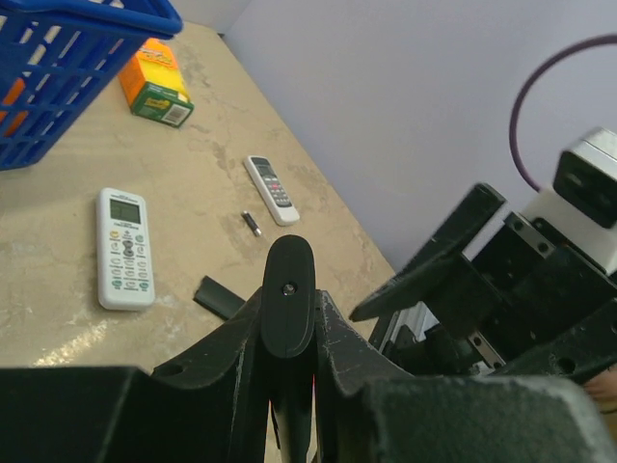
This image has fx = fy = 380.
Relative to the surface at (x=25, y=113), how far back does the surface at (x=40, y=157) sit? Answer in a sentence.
Behind the surface at (x=25, y=113), at a greater camera distance, sits the surface at (x=40, y=157), by 6.4 centimetres.
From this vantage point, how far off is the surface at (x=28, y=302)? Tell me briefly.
The depth of the surface at (x=28, y=302) is 29.8 centimetres.
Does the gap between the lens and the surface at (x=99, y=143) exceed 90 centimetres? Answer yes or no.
no
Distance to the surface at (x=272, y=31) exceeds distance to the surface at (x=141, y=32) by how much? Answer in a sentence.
The distance from the camera to the surface at (x=272, y=31) exceeds that to the surface at (x=141, y=32) by 59.1 centimetres.
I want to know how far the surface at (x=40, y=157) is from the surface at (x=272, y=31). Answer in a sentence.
The Euclidean distance from the surface at (x=40, y=157) to the surface at (x=272, y=31) measures 65.3 centimetres.
